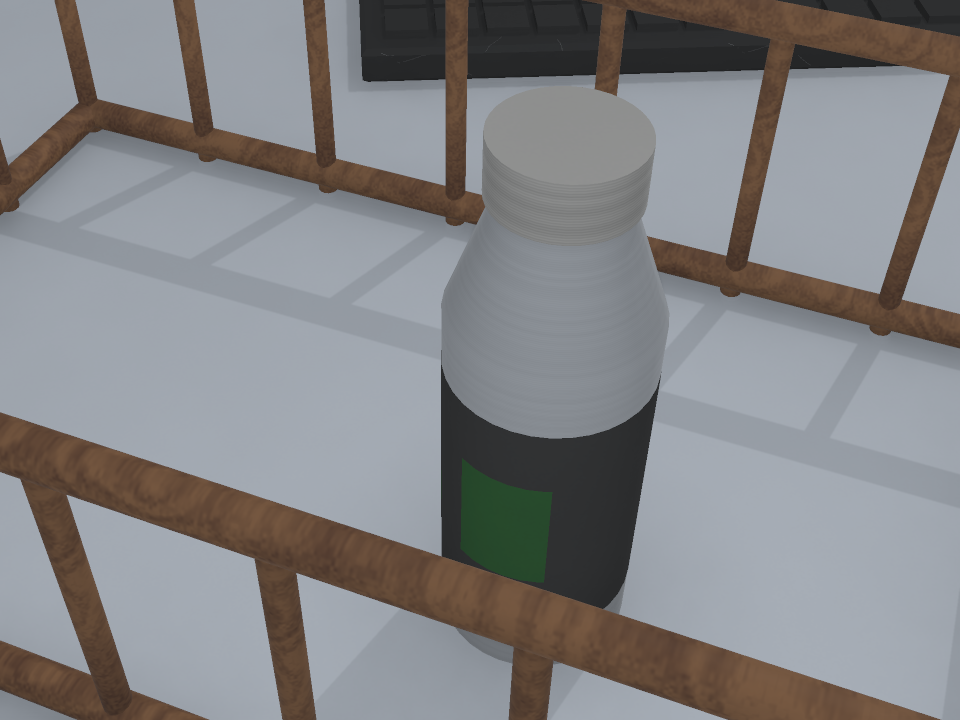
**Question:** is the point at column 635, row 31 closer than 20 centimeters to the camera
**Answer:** No

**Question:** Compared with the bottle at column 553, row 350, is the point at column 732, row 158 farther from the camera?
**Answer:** Yes

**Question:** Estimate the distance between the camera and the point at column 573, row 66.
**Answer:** 47.7 centimeters.

